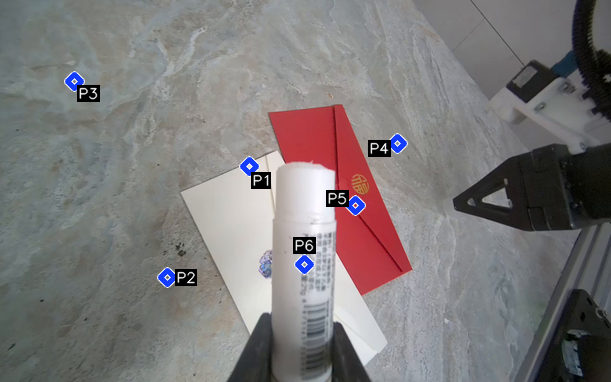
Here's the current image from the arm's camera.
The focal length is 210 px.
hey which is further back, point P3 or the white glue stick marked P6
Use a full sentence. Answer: Between point P3 and the white glue stick marked P6, the more distant from the lens is point P3.
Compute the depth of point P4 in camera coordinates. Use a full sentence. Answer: The distance from the camera to point P4 comes out to 12.4 in.
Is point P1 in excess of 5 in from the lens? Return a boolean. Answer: True
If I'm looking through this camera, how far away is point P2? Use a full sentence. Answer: Point P2 lies at roughly 7.2 in from the camera.
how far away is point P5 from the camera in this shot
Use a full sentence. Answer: The camera is separated from point P5 by 10.0 in.
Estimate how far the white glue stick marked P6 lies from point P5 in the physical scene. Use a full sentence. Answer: Point P5 and the white glue stick marked P6 sit about 7.6 in from each other.
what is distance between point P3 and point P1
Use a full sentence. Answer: From point P3 to point P1 it is 7.2 in.
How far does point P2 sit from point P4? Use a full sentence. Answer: Going straight from point P4 to point P2 covers 12.8 in.
